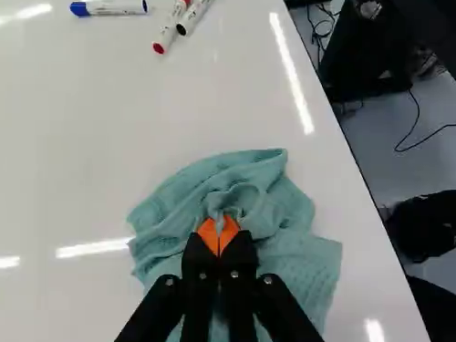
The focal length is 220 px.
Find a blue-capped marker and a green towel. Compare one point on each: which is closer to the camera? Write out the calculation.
Blue-capped marker: pixel (79, 9), depth ~ 32.7 cm
Green towel: pixel (280, 214), depth ~ 19.6 cm
Compare the depths: 19.6 < 32.7
Answer: green towel
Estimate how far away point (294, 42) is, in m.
0.300
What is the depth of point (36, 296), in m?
0.209
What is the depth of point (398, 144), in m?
1.081
